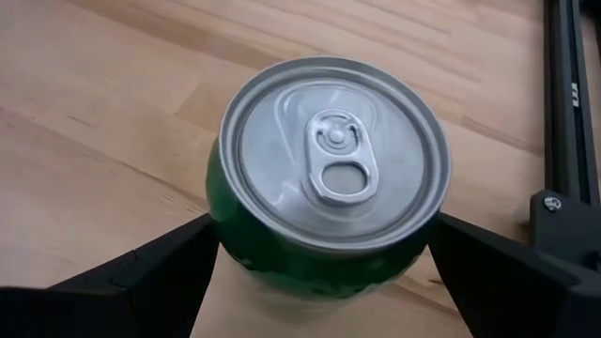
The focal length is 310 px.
- nearer of the spot at pixel [127, 207] and the spot at pixel [149, 263]: The spot at pixel [149, 263]
- nearer to lens (the spot at pixel [161, 279] / the spot at pixel [473, 155]): The spot at pixel [161, 279]
- farther item, the spot at pixel [198, 129] vs the spot at pixel [333, 245]: The spot at pixel [198, 129]
